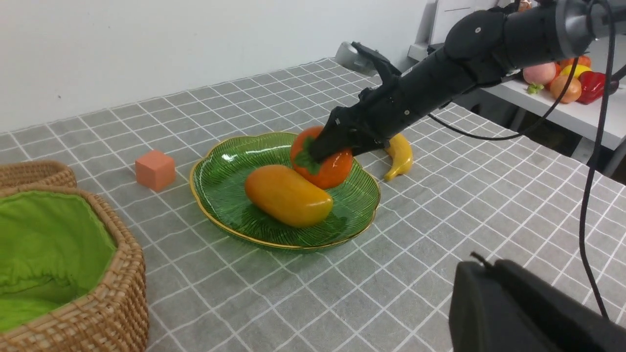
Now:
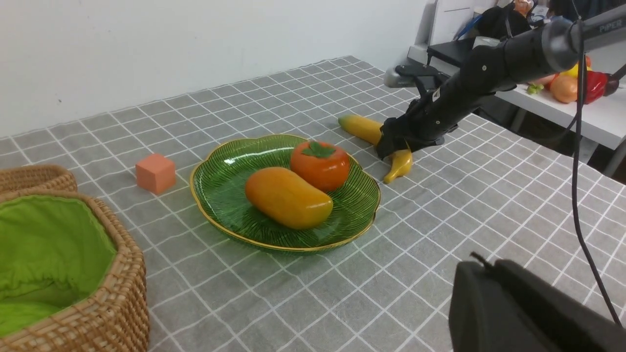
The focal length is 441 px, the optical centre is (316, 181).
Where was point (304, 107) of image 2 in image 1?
[304, 105]
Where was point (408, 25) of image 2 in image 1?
[408, 24]
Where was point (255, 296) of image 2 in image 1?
[254, 294]
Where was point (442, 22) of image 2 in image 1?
[442, 21]
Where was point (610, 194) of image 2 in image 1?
[609, 194]
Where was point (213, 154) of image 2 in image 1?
[213, 151]
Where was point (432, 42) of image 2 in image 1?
[432, 41]
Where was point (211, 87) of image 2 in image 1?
[210, 84]
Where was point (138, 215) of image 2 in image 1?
[138, 212]
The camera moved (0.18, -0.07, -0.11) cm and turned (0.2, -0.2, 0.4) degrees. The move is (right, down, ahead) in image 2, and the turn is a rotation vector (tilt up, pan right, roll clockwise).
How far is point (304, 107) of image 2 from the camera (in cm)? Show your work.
Same point in image 1: (304, 105)
Lens distortion: small
Corrected for the turn = (304, 105) rotated by (-0.2, 0.2, -0.4) degrees = (305, 107)
Shift in x = 305 − 304 = 1 px, too small to triangulate
Estimated depth ≈ 93.3 cm
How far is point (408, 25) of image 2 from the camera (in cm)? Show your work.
Same point in image 1: (408, 24)
Lens distortion: small
Corrected for the turn = (408, 24) rotated by (-0.2, 0.2, -0.4) degrees = (408, 25)
Shift in x = 408 − 408 = 0 px, too small to triangulate
Estimated depth ≈ 134.9 cm
